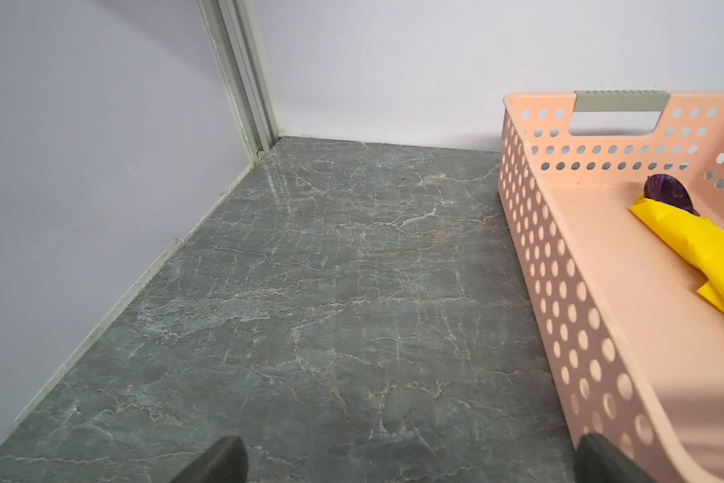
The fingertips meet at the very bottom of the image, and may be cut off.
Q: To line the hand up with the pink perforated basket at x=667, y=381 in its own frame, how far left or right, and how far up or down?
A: 6.2 inches to the right, then 2.3 inches down
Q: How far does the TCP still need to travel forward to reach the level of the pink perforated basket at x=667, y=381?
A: roughly 3.4 inches
